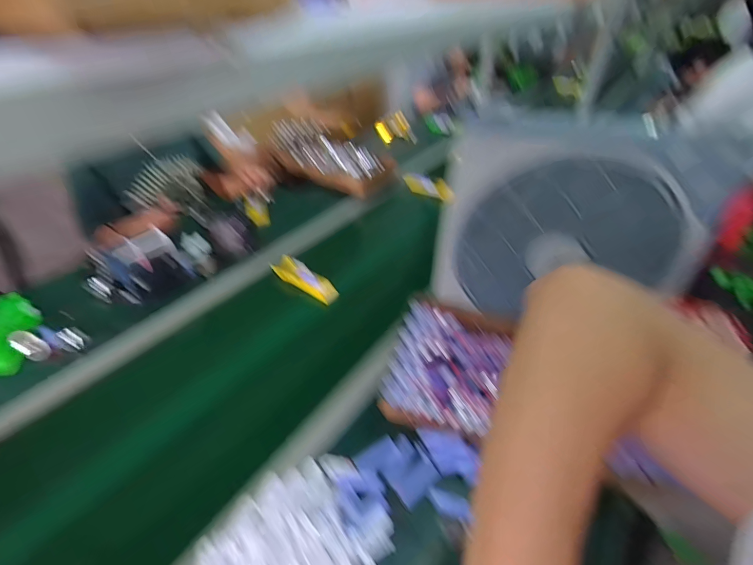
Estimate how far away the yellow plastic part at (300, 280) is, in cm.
92.3
